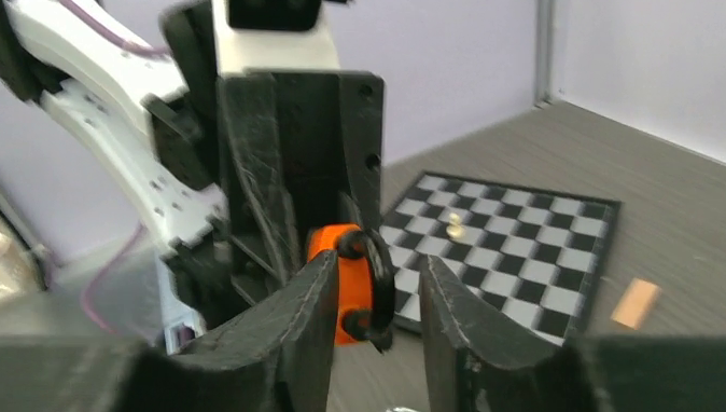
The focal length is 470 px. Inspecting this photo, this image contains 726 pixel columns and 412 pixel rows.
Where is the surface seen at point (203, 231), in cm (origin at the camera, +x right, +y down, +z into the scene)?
(-17.3, 2.7, 51.4)

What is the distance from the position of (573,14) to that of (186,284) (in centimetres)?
84.4

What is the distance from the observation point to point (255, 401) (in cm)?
6.7

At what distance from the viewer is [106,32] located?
38.7 cm

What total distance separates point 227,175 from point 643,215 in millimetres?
611

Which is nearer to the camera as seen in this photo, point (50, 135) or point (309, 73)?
point (309, 73)

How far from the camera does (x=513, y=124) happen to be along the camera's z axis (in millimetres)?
913

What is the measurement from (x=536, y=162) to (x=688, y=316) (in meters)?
0.365

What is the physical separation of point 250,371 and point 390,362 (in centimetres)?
47.5

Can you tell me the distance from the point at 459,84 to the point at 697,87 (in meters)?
0.411

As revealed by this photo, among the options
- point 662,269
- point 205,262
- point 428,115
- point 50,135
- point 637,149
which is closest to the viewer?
point 205,262

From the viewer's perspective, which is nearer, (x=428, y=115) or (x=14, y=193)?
(x=14, y=193)

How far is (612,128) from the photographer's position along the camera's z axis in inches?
32.62

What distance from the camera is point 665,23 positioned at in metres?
0.723

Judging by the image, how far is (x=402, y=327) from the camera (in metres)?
0.534

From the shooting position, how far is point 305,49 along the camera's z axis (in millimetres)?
221

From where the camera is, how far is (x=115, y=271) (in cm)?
75.0

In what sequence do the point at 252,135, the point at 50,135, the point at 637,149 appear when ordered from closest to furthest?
the point at 252,135
the point at 50,135
the point at 637,149

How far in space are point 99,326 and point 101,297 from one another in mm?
65

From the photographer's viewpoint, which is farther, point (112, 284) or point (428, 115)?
point (428, 115)

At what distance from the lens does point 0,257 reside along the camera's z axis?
699 mm

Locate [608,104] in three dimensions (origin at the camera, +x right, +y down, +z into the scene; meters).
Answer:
(0.479, -0.199, 0.883)

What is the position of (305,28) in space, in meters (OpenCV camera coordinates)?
(-0.027, -0.083, 0.220)
